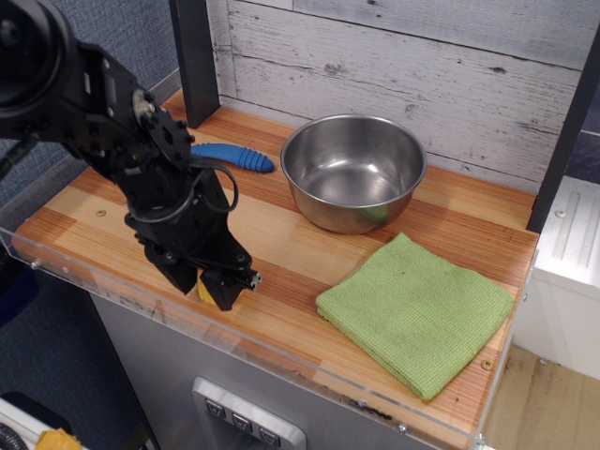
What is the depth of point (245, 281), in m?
0.361
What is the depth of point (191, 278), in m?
0.422
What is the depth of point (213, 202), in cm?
35.9
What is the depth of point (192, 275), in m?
0.422
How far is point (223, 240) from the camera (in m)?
0.360
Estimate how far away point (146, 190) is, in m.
0.313
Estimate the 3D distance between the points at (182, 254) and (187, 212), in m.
0.034
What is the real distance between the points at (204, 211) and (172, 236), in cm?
2.6
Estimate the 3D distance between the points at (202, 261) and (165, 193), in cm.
5.8
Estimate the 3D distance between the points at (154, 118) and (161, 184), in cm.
4.1
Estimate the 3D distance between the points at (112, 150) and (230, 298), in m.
0.128
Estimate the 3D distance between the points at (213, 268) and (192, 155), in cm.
7.4
